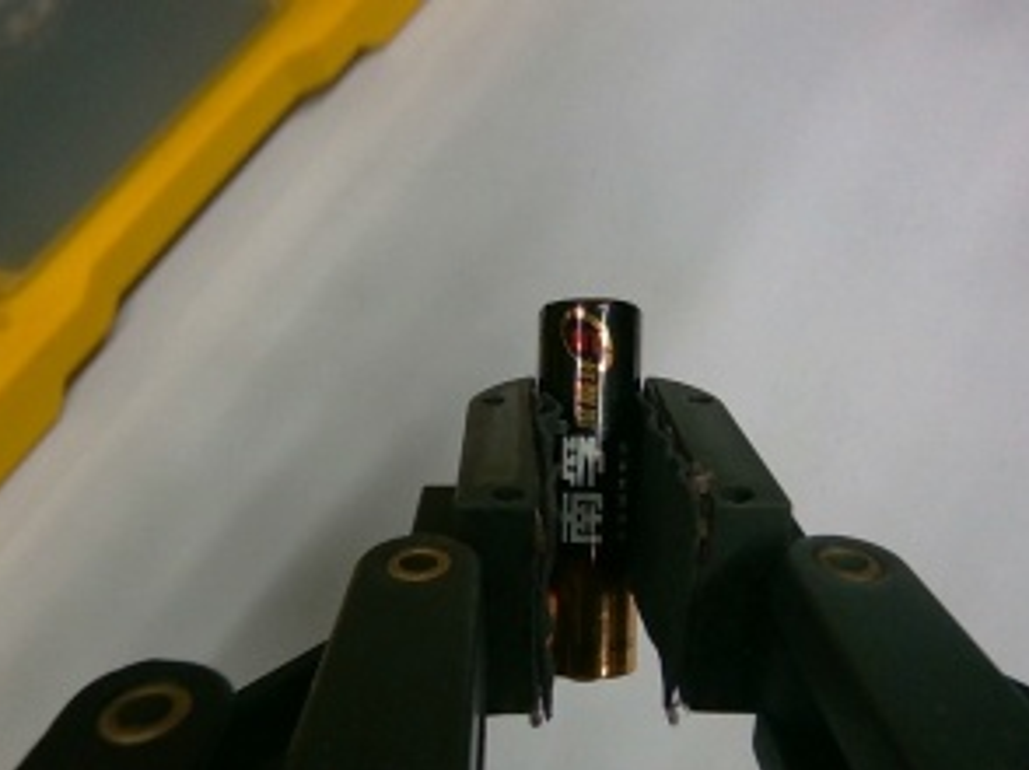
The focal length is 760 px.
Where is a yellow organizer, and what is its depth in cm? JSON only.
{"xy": [15, 131], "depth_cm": 15.8}
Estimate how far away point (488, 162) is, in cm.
22.2
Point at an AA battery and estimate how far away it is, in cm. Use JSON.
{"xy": [586, 327], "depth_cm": 8.8}
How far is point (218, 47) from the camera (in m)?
0.195
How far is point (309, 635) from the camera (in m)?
0.180
